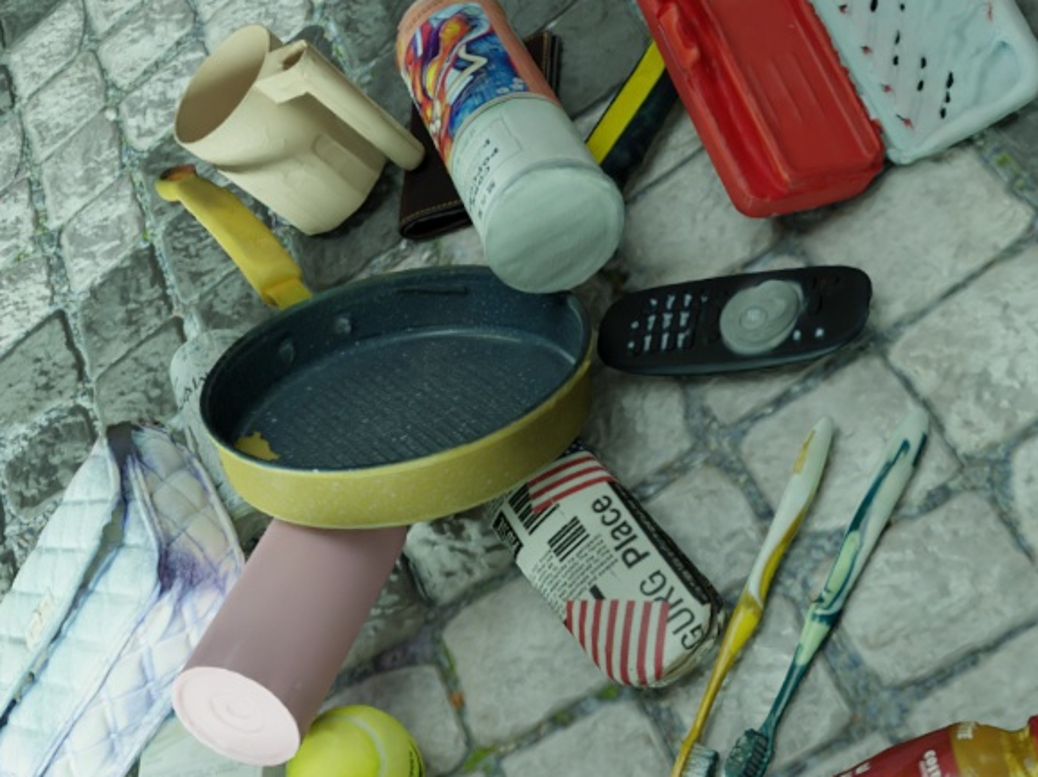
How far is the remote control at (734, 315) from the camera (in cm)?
79.2
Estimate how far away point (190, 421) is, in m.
0.908
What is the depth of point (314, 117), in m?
0.935
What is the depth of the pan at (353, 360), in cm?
87.7
